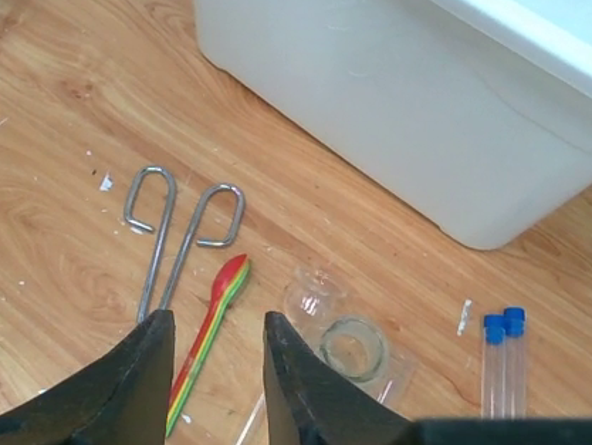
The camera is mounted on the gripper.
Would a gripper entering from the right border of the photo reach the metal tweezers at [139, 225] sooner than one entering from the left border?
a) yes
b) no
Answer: b)
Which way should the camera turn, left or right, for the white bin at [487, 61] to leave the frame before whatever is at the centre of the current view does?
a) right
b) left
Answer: b)
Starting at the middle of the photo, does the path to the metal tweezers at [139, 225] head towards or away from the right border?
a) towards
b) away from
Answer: b)
